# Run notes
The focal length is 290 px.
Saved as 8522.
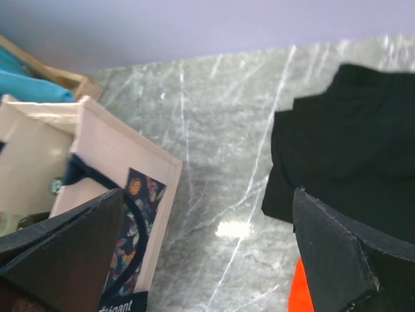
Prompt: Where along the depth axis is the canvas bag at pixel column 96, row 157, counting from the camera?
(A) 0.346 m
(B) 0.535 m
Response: A

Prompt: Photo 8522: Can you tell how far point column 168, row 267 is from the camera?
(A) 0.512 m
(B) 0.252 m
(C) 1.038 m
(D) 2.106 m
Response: A

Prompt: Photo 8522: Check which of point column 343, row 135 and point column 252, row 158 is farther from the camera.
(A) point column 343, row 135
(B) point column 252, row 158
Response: B

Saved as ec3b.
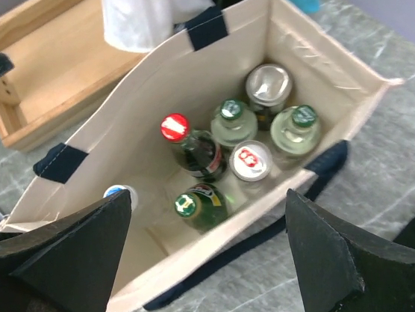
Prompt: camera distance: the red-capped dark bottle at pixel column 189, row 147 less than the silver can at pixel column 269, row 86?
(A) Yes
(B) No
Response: A

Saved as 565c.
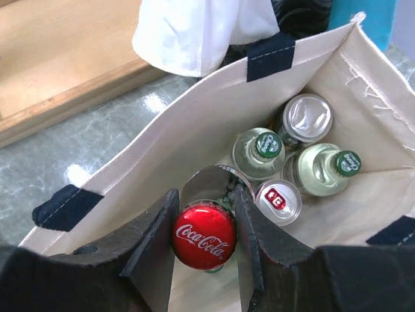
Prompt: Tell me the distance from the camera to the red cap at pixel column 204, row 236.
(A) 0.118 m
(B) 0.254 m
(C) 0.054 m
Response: A

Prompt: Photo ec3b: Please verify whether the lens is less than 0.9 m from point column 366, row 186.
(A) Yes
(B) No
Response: A

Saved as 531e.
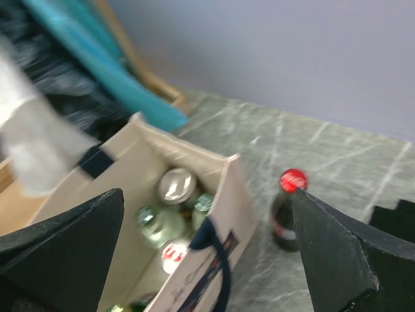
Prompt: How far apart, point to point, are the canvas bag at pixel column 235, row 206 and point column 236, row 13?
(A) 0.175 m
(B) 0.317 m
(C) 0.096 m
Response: B

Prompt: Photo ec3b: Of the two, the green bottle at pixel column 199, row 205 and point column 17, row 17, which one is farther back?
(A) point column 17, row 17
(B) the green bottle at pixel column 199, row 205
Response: A

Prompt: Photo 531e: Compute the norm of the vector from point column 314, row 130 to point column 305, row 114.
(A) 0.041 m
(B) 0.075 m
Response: A

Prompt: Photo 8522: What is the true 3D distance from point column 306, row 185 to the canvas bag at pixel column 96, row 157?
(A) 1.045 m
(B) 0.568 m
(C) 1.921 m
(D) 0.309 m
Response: D

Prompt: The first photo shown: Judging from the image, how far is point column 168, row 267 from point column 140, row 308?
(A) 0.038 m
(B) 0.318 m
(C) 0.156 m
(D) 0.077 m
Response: D

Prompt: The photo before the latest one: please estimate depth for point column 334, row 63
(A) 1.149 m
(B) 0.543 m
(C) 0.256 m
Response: C

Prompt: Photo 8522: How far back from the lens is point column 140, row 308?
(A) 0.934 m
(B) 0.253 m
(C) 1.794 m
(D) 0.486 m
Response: D

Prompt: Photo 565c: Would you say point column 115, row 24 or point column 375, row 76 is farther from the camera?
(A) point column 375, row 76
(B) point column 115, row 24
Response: B

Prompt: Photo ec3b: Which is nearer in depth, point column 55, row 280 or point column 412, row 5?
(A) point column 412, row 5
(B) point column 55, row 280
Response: B

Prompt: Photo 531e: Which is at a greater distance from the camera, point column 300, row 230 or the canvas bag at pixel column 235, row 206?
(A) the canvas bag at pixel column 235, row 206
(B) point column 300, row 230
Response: A

